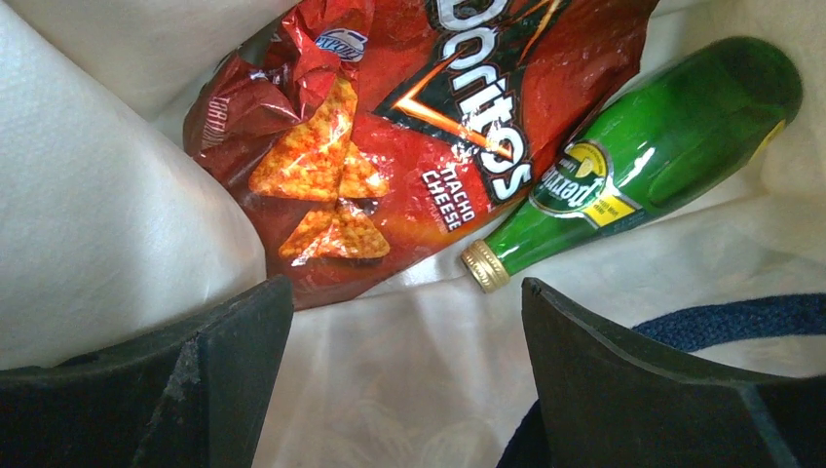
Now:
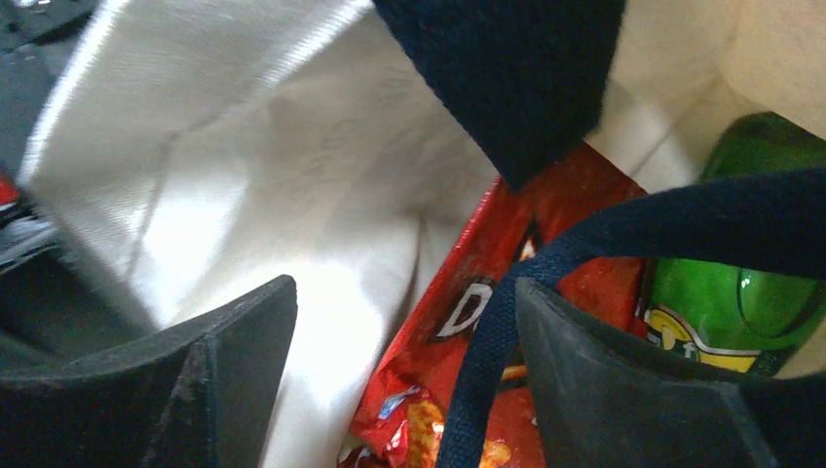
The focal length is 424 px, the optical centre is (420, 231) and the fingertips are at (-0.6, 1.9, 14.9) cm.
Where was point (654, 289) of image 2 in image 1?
[593, 125]
